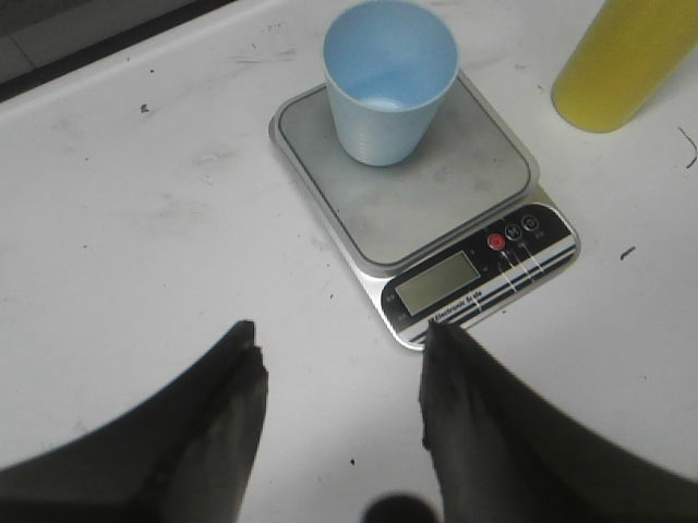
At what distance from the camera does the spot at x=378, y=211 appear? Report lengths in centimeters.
34.8 centimeters.
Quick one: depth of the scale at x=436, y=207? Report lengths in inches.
13.8 inches.
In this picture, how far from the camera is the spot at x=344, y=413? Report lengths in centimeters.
33.5 centimeters.
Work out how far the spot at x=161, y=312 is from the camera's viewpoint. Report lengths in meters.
0.356 meters.
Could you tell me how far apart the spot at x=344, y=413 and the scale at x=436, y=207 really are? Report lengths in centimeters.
14.4 centimeters.
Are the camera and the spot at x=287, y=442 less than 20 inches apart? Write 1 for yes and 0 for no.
1
